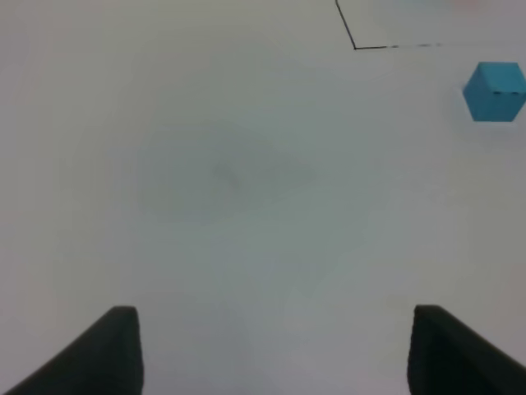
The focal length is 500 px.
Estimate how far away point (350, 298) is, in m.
0.37
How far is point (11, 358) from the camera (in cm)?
33.5
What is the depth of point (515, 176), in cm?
44.3
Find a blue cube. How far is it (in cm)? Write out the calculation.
Pixel: (496, 90)
Edges: (494, 62), (494, 121)
Apparent size = 121 - 62 = 59 px
Real size ≈ 5.4 cm
Distance from the camera = focal length * real size / apparent size = 500 * 5.4 / 59 = 45.8 cm
